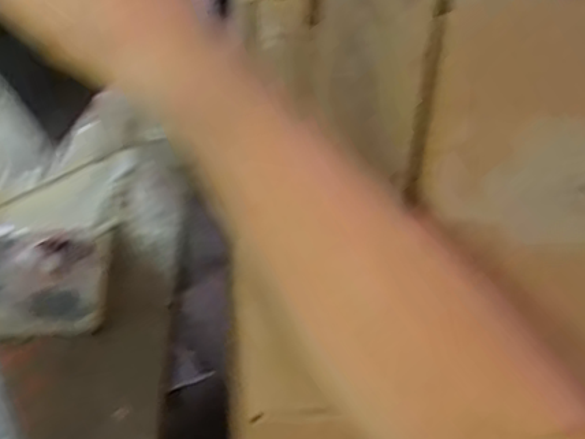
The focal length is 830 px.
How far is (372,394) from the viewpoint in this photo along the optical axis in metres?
0.33

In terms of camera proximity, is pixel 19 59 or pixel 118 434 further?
pixel 118 434

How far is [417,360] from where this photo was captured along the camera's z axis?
32.0 centimetres

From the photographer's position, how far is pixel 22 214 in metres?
0.77

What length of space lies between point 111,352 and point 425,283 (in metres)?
0.49

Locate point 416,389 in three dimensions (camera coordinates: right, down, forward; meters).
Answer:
(0.047, 0.065, 0.324)

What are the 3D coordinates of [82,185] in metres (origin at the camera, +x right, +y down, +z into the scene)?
(-0.192, -0.031, 0.753)

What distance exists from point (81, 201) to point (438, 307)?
514mm

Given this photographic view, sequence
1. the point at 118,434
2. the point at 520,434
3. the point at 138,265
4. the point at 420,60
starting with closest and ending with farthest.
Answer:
the point at 520,434 → the point at 420,60 → the point at 118,434 → the point at 138,265

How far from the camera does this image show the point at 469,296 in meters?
0.32

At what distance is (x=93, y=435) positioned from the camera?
0.66m

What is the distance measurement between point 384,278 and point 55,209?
513mm

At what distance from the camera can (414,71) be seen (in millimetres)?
361

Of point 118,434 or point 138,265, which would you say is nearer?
point 118,434

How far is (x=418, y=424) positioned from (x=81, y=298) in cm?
46.6

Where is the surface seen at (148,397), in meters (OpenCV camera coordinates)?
(-0.122, 0.150, 0.702)

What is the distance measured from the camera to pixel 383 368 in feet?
1.07

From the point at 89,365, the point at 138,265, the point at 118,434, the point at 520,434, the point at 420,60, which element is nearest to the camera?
the point at 520,434

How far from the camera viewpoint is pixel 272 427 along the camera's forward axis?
17.64 inches

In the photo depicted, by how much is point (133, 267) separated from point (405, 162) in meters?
0.56

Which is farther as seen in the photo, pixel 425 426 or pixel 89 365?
pixel 89 365

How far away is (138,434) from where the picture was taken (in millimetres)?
658

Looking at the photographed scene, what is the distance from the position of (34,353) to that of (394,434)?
49.9 cm
